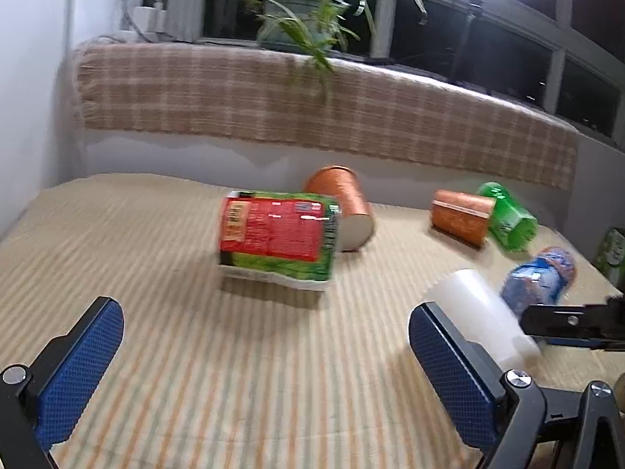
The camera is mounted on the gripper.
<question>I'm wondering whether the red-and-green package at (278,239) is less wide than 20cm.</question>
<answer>yes</answer>
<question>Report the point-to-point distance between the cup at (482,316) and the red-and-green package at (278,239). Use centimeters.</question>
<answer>16.5cm</answer>
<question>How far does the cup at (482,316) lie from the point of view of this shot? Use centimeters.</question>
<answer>19.4cm</answer>
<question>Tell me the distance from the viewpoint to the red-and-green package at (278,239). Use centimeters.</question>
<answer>27.2cm</answer>
